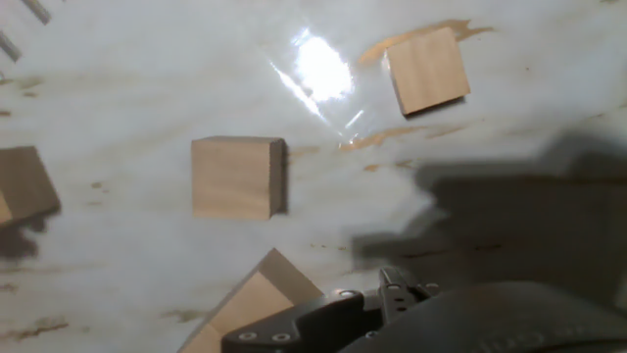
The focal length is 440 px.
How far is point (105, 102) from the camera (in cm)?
39.7
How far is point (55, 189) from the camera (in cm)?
41.2
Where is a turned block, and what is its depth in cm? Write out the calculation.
Pixel: (29, 199)
Opposite edges: (29, 147), (29, 217)
Size in the image = 217 - 147 = 70 px
Real size ~ 6.5 cm
Distance from the camera = focal length * real size / size in the image = 440 * 6.5 / 70 = 40.9 cm
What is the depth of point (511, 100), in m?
0.364
